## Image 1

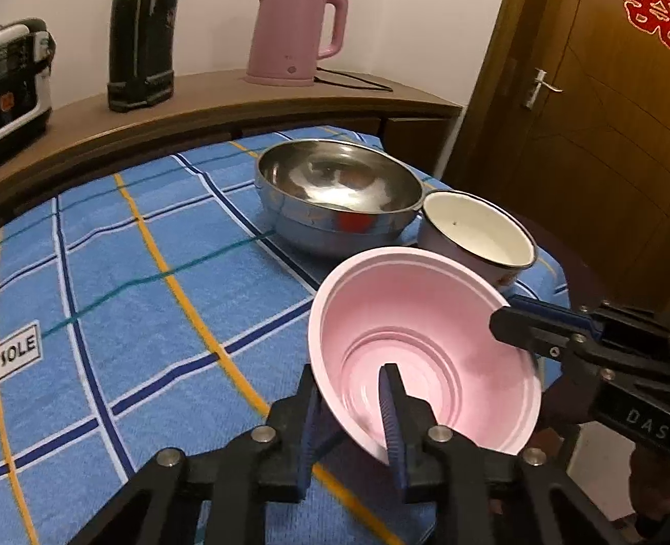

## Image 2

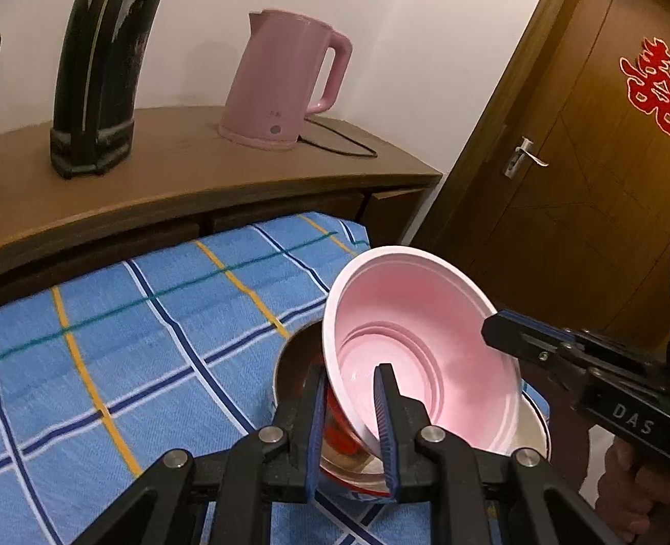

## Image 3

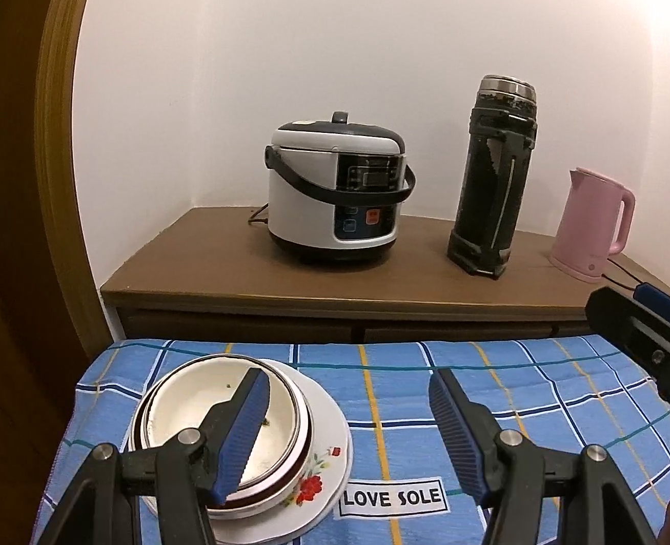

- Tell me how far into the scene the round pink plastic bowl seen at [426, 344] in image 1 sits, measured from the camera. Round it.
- Maybe 18 centimeters.
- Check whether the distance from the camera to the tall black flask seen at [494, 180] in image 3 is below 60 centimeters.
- Yes.
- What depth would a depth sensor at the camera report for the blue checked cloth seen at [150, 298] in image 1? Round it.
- It's roughly 18 centimeters from the lens.
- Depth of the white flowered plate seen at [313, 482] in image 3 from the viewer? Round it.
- 19 centimeters, roughly.
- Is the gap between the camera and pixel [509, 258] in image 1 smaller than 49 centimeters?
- Yes.
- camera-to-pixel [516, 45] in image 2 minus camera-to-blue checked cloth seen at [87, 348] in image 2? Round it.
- 40 centimeters.
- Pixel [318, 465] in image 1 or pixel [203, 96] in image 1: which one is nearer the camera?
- Pixel [318, 465] in image 1, by the look of it.
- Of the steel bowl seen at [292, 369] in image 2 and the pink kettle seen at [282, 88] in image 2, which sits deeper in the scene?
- My answer is the pink kettle.
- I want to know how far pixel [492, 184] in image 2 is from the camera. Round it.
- Estimated at 94 centimeters.
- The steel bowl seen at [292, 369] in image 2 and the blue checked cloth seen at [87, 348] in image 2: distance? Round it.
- About 16 centimeters apart.
